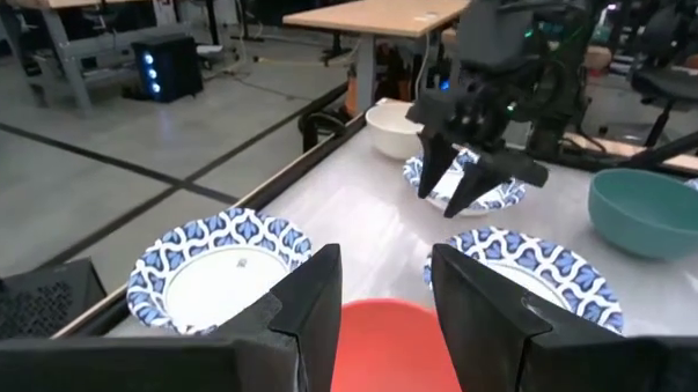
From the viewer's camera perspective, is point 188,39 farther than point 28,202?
Yes

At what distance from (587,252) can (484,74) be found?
0.975 feet

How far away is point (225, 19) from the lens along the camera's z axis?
151.61 inches

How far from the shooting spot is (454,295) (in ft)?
0.28

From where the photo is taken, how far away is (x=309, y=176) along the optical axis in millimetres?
638

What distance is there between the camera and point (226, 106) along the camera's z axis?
2910mm

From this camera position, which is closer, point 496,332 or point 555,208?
point 496,332

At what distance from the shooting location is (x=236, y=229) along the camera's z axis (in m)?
0.46

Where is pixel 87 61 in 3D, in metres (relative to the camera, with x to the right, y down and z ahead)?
(-2.001, -1.026, 2.854)

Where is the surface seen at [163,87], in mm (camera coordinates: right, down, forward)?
(-1428, -838, 2885)

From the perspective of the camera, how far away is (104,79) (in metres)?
2.79

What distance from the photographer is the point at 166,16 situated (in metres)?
3.18

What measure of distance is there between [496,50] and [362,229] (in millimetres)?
282

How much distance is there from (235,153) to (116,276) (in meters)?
1.05

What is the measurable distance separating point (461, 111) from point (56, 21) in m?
2.98

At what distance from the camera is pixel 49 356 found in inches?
1.41

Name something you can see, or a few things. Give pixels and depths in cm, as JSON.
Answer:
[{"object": "red bowl", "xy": [383, 345], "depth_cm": 29.8}]

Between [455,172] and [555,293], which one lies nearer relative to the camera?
[555,293]
